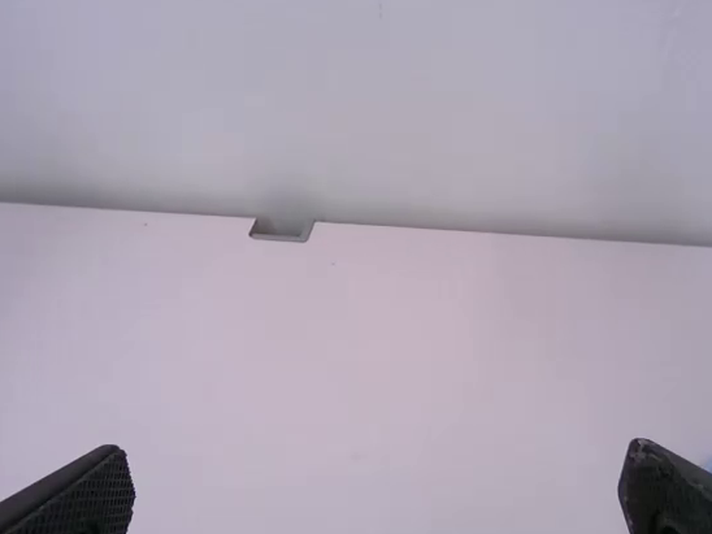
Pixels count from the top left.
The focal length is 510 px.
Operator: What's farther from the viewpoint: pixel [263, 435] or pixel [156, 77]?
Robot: Pixel [156, 77]
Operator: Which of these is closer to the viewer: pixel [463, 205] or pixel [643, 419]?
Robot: Pixel [643, 419]
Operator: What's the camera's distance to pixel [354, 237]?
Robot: ~20.2 in
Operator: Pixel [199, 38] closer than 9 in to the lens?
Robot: No
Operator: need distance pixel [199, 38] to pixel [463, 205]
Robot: ~11.0 in
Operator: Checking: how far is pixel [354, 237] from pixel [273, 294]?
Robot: ~4.0 in
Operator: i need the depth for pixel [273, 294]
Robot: ~18.6 in
